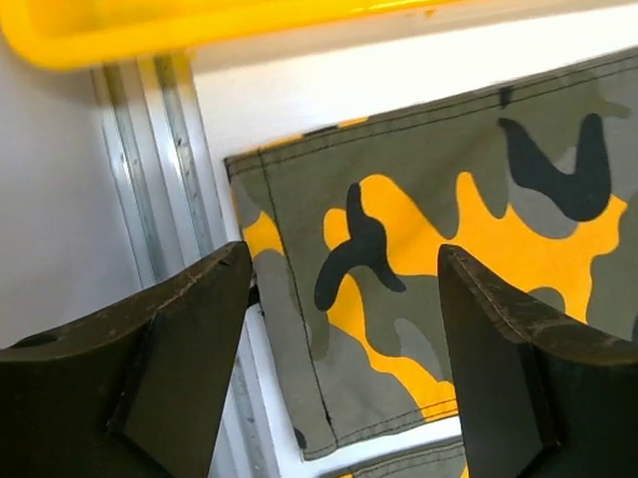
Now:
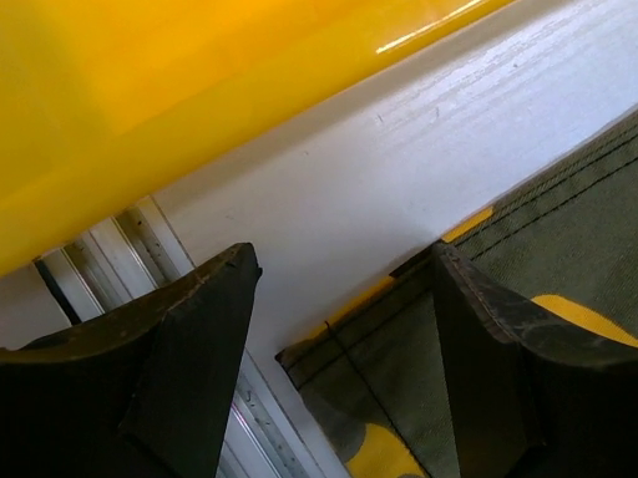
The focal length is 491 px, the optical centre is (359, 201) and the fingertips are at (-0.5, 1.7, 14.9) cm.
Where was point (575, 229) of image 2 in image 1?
[408, 144]
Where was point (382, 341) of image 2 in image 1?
[287, 166]
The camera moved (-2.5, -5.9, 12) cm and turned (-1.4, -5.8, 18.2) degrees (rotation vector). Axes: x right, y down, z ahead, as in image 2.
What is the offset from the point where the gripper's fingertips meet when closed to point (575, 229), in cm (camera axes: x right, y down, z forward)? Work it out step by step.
In image 1: (408, 144)
Lens distortion: small
With the camera's turn undone = (408, 144) rotated by (1.4, 5.8, -18.2) degrees = (436, 111)
Disparity in x = 436 − 575 = -139 px
Pixels from centre = 436 − 359 = 77 px
Depth = (focal length × move right − pixels from centre × move ahead) / disparity = (491 × (-2.5) − 77 × 12) / (-139) = (-1227.5 − 924) / (-139) = -2151.5 / (-139) = 15.5 cm
Right of the camera = (x − centre x) × depth / focal length = (575 − 359) × 15.5 / 491 = 6.8 cm
Down from the camera = (y − centre y) × depth / focal length = (229 − 201) × 15.5 / 491 = 0.9 cm
From the fingertips = (right, down, depth) − fingertips = (6.8, 0.9, 15.5) − (-0.5, 1.7, 14.9) = (7.3, -0.8, 0.6) cm
Would the fingertips close on that exact spot? no
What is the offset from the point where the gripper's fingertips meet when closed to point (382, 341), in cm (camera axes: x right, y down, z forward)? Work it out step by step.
In image 1: (287, 166)
Lens distortion: small
With the camera's turn undone = (287, 166) rotated by (1.4, 5.8, -18.2) degrees = (327, 171)
Disparity in y = 171 − 341 = -170 px
Pixels from centre = 171 − 201 = -30 px
Depth = (focal length × move down − pixels from centre × move ahead) / disparity = (491 × (-5.9) − (-30) × 12) / (-170) = (-2896.9 − (-360)) / (-170) = -2536.9 / (-170) = 14.9 cm
Right of the camera = (x − centre x) × depth / focal length = (382 − 359) × 14.9 / 491 = 0.7 cm
Down from the camera = (y − centre y) × depth / focal length = (341 − 201) × 14.9 / 491 = 4.2 cm
From the fingertips = (right, down, depth) − fingertips = (0.7, 4.2, 14.9) − (-0.5, 1.7, 14.9) = (1.2, 2.5, 0.0) cm
Would the fingertips close on that exact spot? maybe
